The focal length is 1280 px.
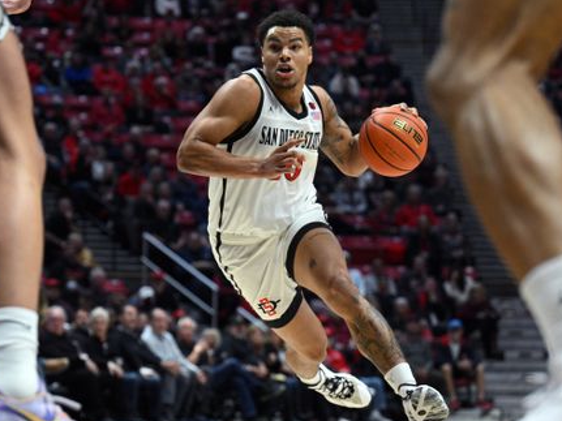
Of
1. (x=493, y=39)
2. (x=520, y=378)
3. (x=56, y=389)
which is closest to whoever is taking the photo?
(x=493, y=39)

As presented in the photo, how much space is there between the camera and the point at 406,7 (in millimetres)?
24064

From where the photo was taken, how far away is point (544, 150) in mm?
2419

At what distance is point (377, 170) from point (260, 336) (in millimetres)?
7945

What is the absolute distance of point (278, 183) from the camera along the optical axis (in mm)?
6407

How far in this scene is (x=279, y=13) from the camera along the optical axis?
21.8ft

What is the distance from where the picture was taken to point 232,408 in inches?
534

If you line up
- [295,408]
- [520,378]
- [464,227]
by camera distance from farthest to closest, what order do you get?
[464,227], [520,378], [295,408]

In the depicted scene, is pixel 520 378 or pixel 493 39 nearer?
pixel 493 39

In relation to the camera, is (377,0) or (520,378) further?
(377,0)

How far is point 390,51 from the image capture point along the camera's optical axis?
22.2 metres

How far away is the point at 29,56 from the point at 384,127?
43.8ft

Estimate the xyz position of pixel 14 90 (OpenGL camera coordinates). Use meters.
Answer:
(-0.61, 0.27, -2.90)

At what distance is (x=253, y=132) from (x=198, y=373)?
22.5 feet

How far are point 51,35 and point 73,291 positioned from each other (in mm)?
6902

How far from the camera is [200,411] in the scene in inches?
532

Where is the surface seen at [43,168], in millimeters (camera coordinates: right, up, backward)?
(-570, 100, -3059)

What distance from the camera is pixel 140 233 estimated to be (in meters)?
16.6

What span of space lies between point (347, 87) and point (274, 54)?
44.0ft

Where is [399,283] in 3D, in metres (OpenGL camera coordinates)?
(1.53, -0.94, -16.61)

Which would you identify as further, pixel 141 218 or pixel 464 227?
pixel 464 227

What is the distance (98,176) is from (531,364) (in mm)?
6250

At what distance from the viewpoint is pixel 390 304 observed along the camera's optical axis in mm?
15989
